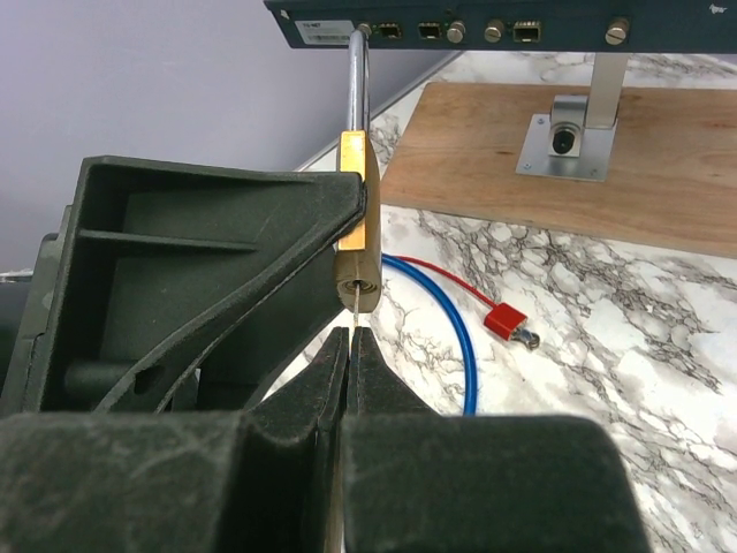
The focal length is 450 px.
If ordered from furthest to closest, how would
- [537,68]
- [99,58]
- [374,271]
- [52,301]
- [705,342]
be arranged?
1. [537,68]
2. [99,58]
3. [705,342]
4. [374,271]
5. [52,301]

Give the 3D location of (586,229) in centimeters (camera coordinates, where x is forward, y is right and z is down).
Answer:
(49.2, 23.5, -5.4)

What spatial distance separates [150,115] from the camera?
0.56 metres

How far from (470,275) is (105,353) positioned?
17.15 inches

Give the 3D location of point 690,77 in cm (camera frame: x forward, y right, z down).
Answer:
(55.8, 39.8, -25.1)

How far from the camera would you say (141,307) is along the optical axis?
13.1 cm

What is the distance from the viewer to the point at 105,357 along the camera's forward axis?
127 millimetres

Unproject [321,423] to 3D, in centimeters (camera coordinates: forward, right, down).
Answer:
(7.4, -0.8, 2.4)

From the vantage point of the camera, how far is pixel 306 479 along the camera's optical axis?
1.94 inches

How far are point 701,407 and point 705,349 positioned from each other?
0.05m

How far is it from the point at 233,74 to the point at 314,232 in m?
0.55

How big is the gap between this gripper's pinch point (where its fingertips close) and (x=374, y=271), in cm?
2.3

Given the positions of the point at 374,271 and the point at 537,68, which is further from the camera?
the point at 537,68

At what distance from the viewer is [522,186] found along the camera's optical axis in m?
0.54

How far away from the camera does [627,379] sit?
0.42m

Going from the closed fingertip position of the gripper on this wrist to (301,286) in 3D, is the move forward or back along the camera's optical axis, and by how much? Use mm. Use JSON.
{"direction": "forward", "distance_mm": 41}

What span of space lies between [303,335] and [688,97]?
1.914 feet

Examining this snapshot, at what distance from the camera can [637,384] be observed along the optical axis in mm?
415

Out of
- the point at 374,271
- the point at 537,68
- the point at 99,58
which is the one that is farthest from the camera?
the point at 537,68

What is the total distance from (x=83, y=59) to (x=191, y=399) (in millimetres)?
485

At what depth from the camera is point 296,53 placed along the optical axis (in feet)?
2.03

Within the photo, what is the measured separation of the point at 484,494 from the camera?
3.0 cm

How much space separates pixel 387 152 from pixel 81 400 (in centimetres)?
58.6

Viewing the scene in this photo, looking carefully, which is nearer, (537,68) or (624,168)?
(624,168)

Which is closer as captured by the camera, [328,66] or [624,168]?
[624,168]

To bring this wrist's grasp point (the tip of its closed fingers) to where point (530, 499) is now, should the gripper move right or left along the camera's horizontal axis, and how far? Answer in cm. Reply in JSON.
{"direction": "right", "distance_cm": 1.7}

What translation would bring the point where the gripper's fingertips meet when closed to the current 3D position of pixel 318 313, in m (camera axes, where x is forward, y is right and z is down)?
(0.037, -0.016, -0.005)
